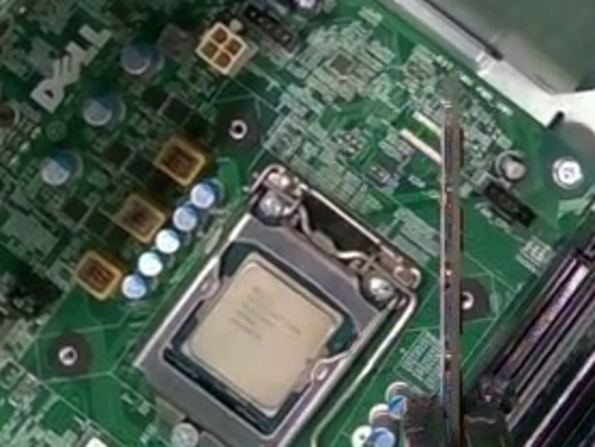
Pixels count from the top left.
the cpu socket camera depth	22.2cm
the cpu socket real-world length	7.0cm
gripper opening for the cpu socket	5.0cm
